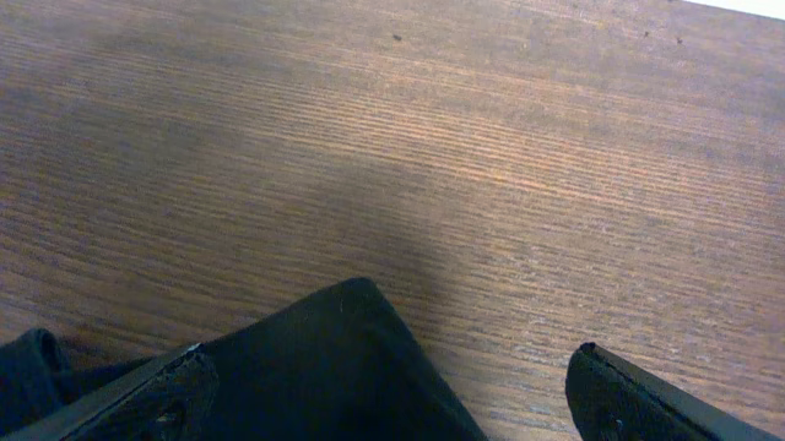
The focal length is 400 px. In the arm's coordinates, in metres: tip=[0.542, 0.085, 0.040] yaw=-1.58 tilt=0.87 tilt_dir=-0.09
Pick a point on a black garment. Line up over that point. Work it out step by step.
Black garment: pixel (328, 377)
Spot straight below the gripper: (376, 377)
Offset right in the image ≈ -0.017 m
Offset up in the image ≈ 0.000 m
Image right, in the arm's axes = (cos(yaw), sin(yaw)) = (cos(-1.58), sin(-1.58)) = (-0.009, -1.000)
Image up, in the arm's axes = (-sin(yaw), cos(yaw)) = (1.000, -0.009)
Move = offset right · image right + offset up · image up = -0.017 · (-0.009, -1.000) + 0.000 · (1.000, -0.009) = (0.000, 0.017) m
Target = tip + move = (0.542, 0.085) + (0.000, 0.017) = (0.542, 0.102) m
Length of the move = √(0.000² + 0.017²) = 0.017 m
Lined up before the move (within 0.02 m)? 0.017 < 0.02, so yes
